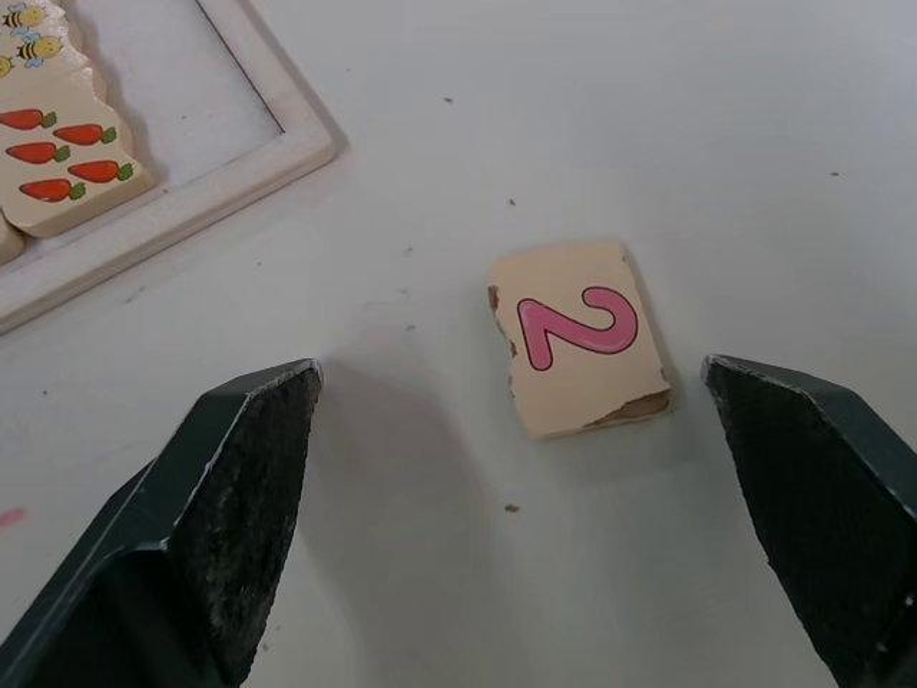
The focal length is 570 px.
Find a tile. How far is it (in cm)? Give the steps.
Pixel: (565, 301)
Edge pixels: (556, 247), (599, 425)
Apparent size = √((599 - 556)² + (425 - 247)²) = 183 px
True size ≈ 3.5 cm
Distance from the camera = focal length · true size / apparent size = 570 · 3.5 / 183 = 10.9 cm
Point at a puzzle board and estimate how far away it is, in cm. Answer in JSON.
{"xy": [224, 125], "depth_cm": 12.5}
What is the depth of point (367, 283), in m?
0.111
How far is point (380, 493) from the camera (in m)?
0.096
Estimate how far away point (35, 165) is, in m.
0.117
